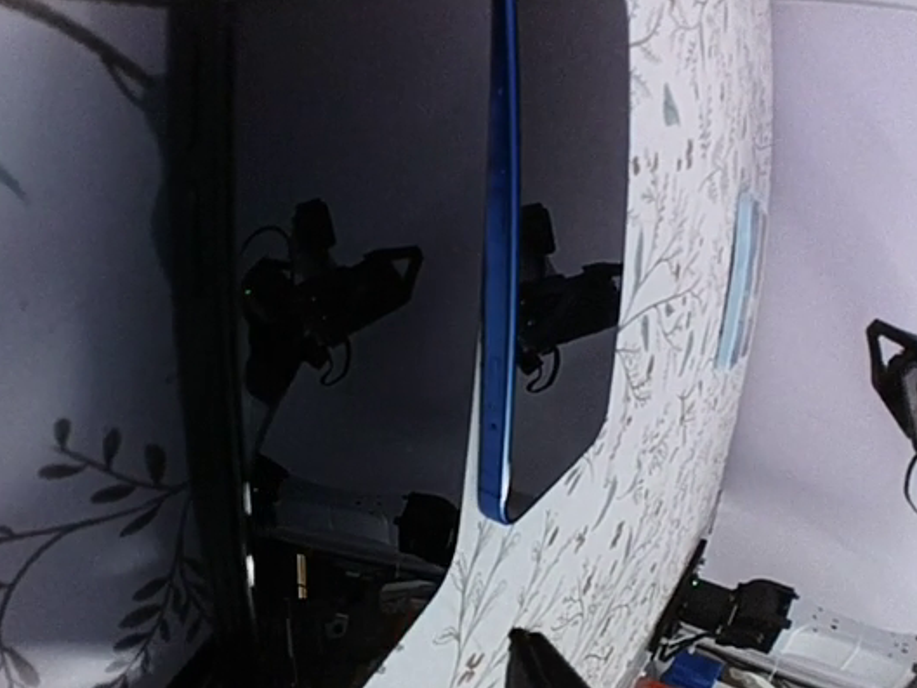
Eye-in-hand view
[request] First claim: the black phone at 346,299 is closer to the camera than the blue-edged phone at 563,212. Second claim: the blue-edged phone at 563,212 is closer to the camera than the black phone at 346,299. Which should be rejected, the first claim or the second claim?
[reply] The second claim
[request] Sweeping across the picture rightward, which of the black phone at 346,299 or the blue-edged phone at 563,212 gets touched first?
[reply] The black phone
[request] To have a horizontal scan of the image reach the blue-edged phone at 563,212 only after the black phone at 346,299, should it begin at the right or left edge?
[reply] Left
